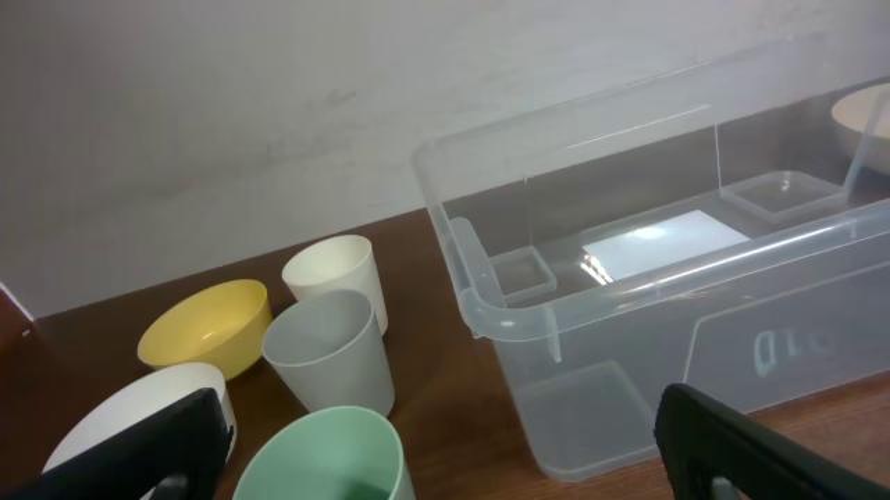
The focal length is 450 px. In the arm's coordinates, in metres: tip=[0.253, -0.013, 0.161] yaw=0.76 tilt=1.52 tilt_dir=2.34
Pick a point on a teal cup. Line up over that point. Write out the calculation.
Teal cup: pixel (331, 459)
Where the gripper would land: below the picture
Gap right in the picture: about -0.088 m
Gap up in the picture: about 0.084 m
Picture right, in the arm's axes = (cos(yaw), sin(yaw)) = (cos(0.76), sin(0.76)) = (0.725, 0.689)
Picture up, in the arm's axes = (-sin(yaw), cos(yaw)) = (-0.689, 0.725)
Move = gap right * picture right + gap up * picture up = -0.088 * (0.725, 0.689) + 0.084 * (-0.689, 0.725) = (-0.122, 0.000) m
Goal = tip + move = (0.253, -0.013) + (-0.122, 0.000) = (0.131, -0.013) m
Distance to move = sqrt((-0.122)^2 + 0.000^2) = 0.122 m
Lined up before moving (within 0.02 m)? 0.122 >= 0.02, so no
